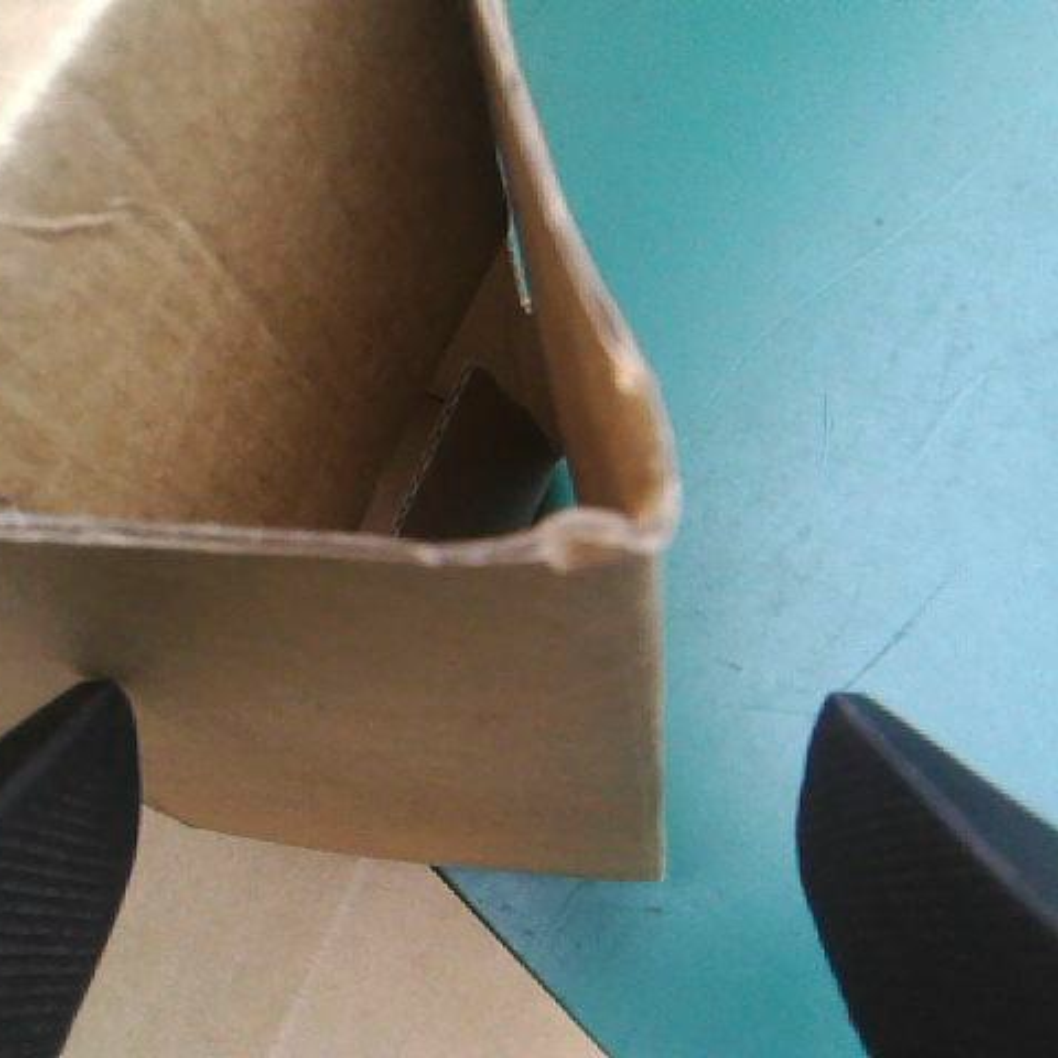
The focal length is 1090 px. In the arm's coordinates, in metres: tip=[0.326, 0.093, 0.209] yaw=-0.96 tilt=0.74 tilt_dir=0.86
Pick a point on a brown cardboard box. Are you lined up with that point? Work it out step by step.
Brown cardboard box: pixel (131, 281)
Going straight down, the gripper lands at: (469, 764)
Error right in the picture ≈ -0.029 m
Error up in the picture ≈ 0.044 m
Picture right, in the arm's axes = (cos(yaw), sin(yaw)) = (cos(-0.96), sin(-0.96)) = (0.574, -0.819)
Picture up, in the arm's axes = (-sin(yaw), cos(yaw)) = (0.819, 0.574)
Move = error right × picture right + error up × picture up = -0.029 × (0.574, -0.819) + 0.044 × (0.819, 0.574) = (0.019, 0.049) m
New position = tip + move = (0.326, 0.093) + (0.019, 0.049) = (0.345, 0.142) m
Length of the move = √(0.019² + 0.049²) = 0.053 m
Lined up (within 0.02 m)? 0.053 ≥ 0.02, so no
